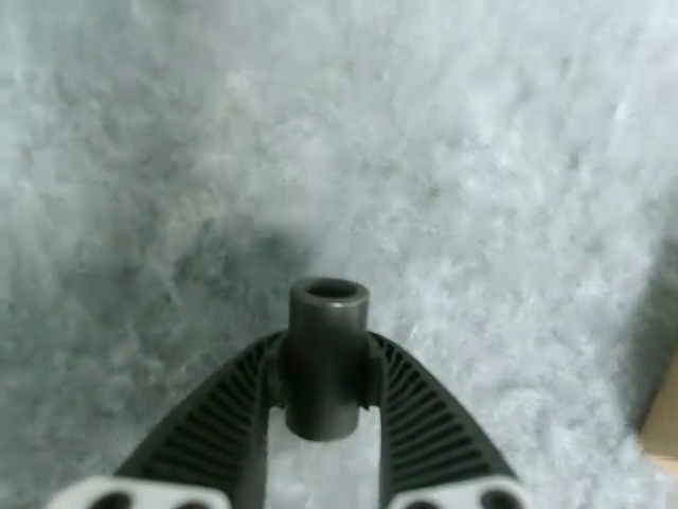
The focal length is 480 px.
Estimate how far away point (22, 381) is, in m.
0.120
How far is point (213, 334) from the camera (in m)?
0.134
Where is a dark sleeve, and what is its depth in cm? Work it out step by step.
Pixel: (326, 339)
Edge pixels: (328, 278), (328, 440)
Apparent size = 440 - 278 = 162 px
Physical size ≈ 3.9 cm
Depth = focal length * physical size / apparent size = 480 * 3.9 / 162 = 11.6 cm
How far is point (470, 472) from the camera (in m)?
0.081
